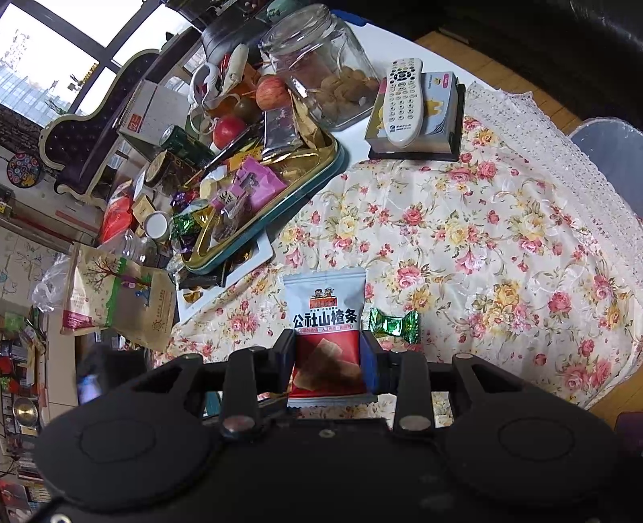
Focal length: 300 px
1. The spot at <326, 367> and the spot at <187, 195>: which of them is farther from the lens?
the spot at <187, 195>
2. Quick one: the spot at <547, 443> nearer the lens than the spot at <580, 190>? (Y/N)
Y
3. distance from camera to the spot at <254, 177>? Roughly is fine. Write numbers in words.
forty-one centimetres
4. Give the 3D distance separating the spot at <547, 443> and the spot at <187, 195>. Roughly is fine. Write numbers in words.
fifty-five centimetres
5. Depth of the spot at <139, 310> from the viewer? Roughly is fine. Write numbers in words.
forty-six centimetres
